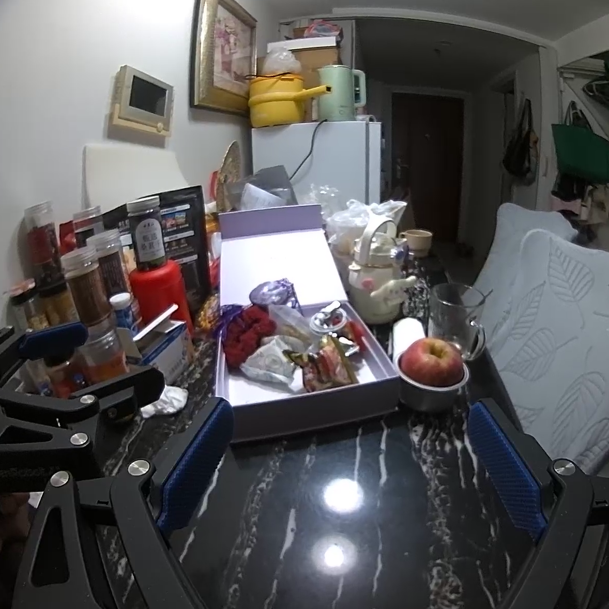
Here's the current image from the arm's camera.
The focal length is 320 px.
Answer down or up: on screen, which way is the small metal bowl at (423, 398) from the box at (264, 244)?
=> down
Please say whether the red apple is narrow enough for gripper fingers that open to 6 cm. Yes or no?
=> No.
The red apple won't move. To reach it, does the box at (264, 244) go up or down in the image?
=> down
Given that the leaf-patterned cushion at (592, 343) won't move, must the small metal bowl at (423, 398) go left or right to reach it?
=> right
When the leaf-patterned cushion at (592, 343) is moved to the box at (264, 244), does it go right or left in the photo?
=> left
